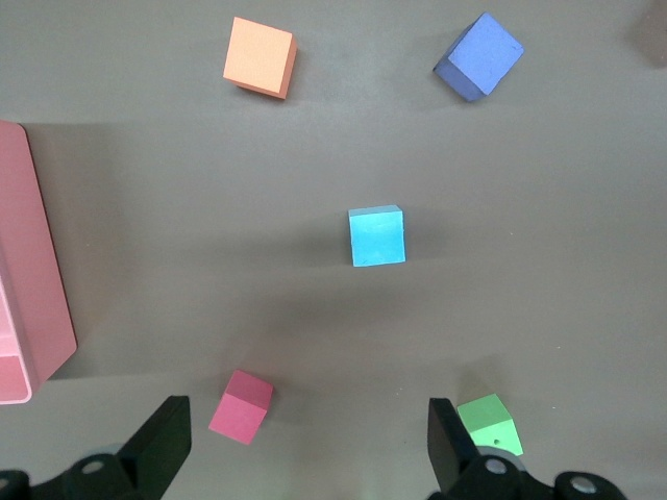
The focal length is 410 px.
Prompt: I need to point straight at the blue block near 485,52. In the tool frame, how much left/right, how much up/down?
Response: In the end effector's frame, pointing the fingers straight at the blue block near 485,52 calls for a shift of 16.4 centimetres to the right and 24.9 centimetres up.

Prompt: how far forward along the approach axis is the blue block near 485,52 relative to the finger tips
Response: Around 27.5 centimetres forward.

